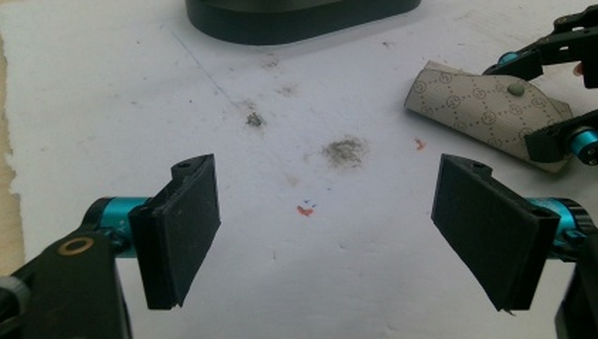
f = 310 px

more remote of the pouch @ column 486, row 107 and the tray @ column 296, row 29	The tray.
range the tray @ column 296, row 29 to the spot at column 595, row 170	257 mm.
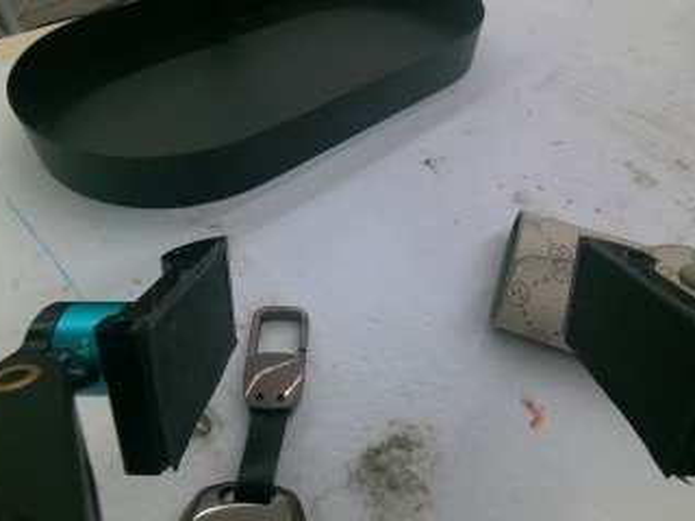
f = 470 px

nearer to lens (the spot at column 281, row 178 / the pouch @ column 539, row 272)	The pouch @ column 539, row 272.
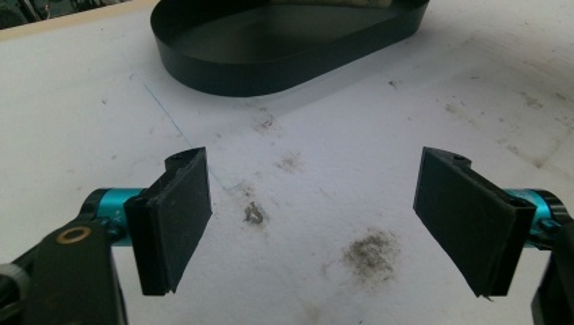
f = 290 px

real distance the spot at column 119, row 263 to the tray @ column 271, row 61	160 mm.
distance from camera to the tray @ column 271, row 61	216 mm.
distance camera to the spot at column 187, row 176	86 mm.
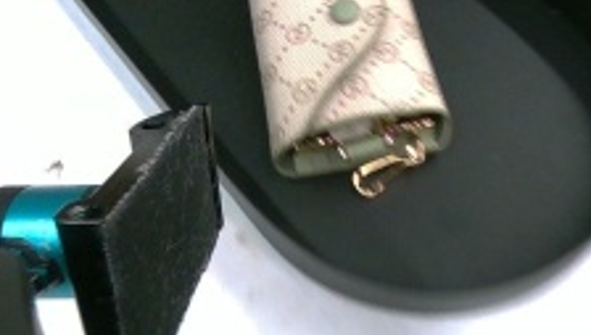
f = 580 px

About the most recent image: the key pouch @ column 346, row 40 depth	190 mm.
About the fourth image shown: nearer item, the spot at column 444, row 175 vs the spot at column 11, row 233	The spot at column 11, row 233.
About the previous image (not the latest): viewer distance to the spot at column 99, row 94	229 mm.
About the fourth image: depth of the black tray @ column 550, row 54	216 mm.
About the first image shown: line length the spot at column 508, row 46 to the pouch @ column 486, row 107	174 mm.
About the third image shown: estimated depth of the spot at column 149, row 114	217 mm.
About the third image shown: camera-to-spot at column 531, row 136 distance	222 mm.
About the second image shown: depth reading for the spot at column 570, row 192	244 mm.
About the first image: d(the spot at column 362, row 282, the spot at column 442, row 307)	39 mm.
